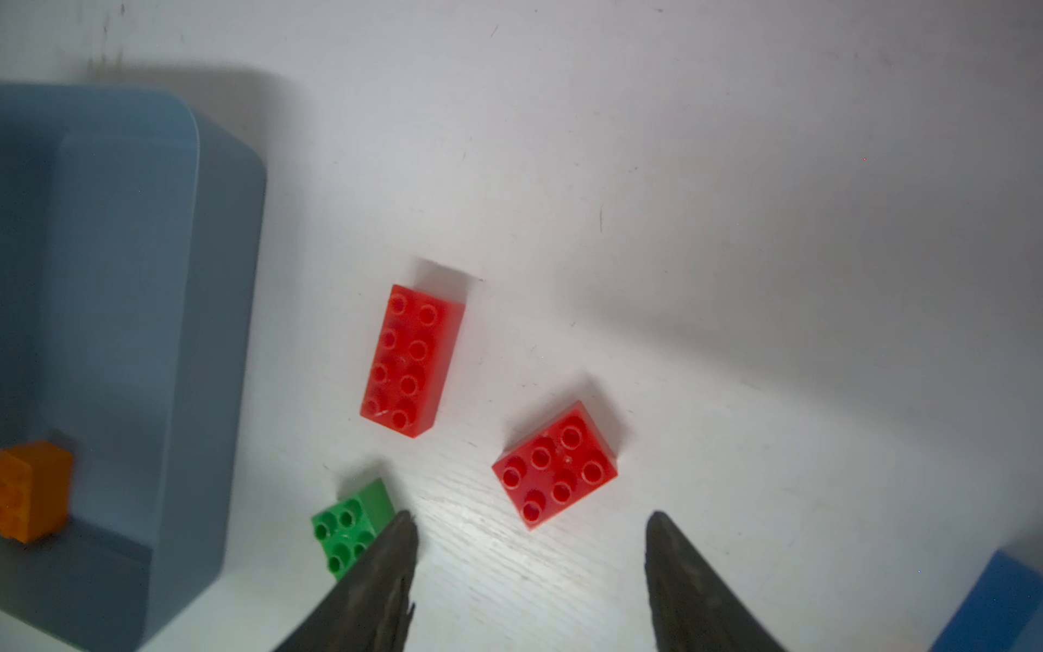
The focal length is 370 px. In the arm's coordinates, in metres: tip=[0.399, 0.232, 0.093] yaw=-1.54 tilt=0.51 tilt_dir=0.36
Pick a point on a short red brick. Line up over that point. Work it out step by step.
Short red brick: at (555, 465)
Going straight down, the gripper lands at: (553, 452)
Gap right in the image ~ 0.001 m
Gap up in the image ~ -0.006 m
Image right, in the arm's axes = (cos(yaw), sin(yaw)) = (cos(-1.54), sin(-1.54)) = (0.031, -1.000)
Image up, in the arm's axes = (-sin(yaw), cos(yaw)) = (1.000, 0.031)
Move = gap right * image right + gap up * image up = 0.001 * (0.031, -1.000) + (-0.006) * (1.000, 0.031) = (-0.006, -0.001) m
Target = tip + move = (0.399, 0.232) + (-0.006, -0.001) = (0.393, 0.231) m
Length of the move = sqrt((-0.006)**2 + (-0.001)**2) = 0.006 m
Lined up to begin with (within 0.02 m)? 0.006 < 0.02, so yes
